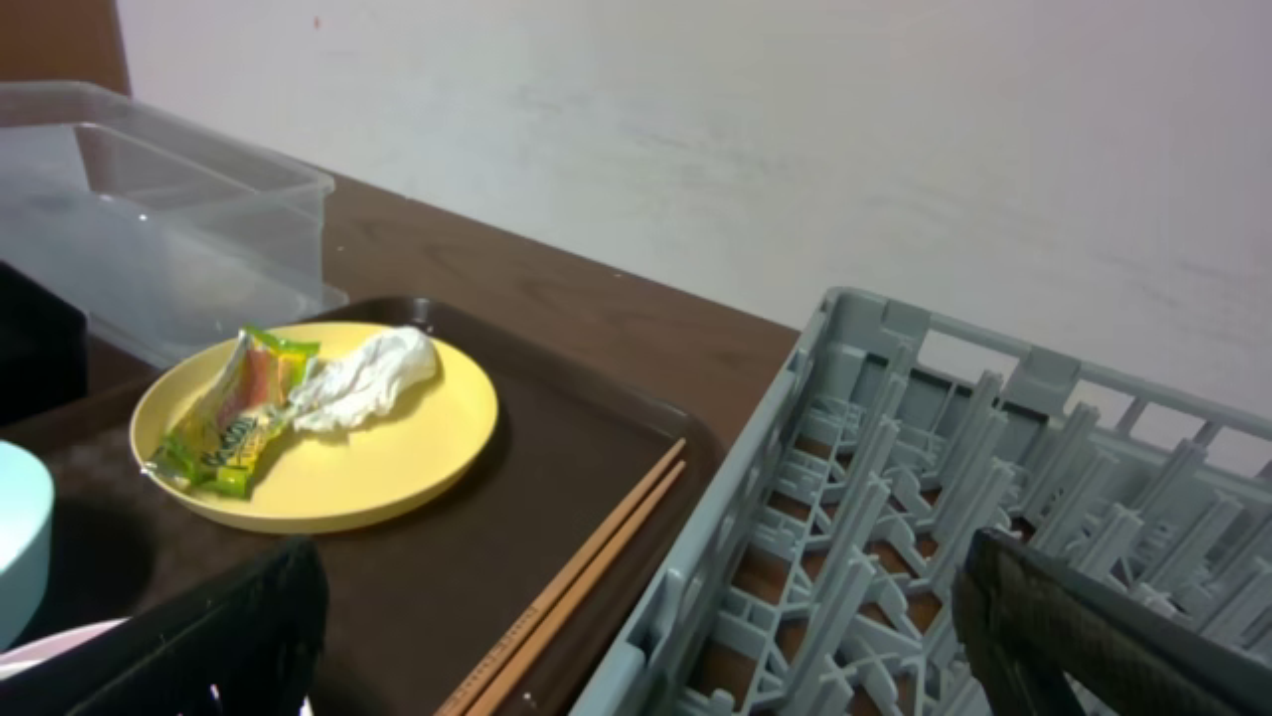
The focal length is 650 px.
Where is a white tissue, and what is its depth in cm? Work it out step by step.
Location: (354, 386)
Edge pixels: (293, 425), (432, 344)
Span in pixels = sqrt((432 - 293)**2 + (425 - 344)**2) = 161 px
True span ~ 9.6 cm
Distance = focal length * true span / span in pixels = 650 * 9.6 / 161 = 38.8 cm
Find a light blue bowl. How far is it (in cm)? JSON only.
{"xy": [36, 490], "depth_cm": 24.4}
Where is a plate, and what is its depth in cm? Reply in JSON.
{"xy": [342, 480], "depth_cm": 33.3}
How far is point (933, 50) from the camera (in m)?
0.484
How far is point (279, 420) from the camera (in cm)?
34.9
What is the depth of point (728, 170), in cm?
57.9
